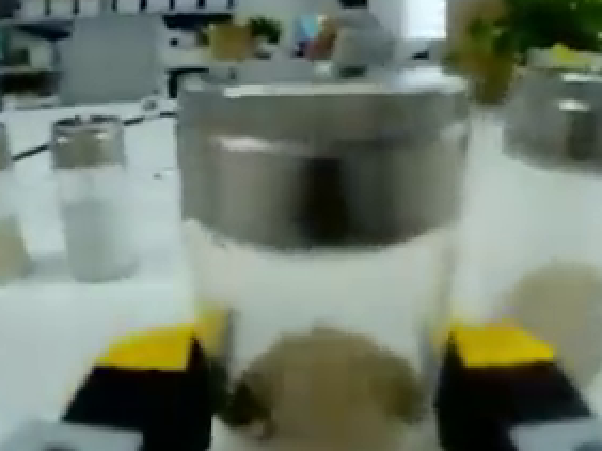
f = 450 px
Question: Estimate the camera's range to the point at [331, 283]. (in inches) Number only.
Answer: 2.7

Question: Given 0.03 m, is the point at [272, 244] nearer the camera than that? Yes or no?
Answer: No.

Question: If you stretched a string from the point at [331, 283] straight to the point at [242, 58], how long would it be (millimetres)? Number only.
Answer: 2868

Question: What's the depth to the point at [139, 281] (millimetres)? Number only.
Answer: 247

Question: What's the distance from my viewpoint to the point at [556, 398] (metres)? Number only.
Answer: 0.075

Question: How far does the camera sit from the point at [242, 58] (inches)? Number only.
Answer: 106.4

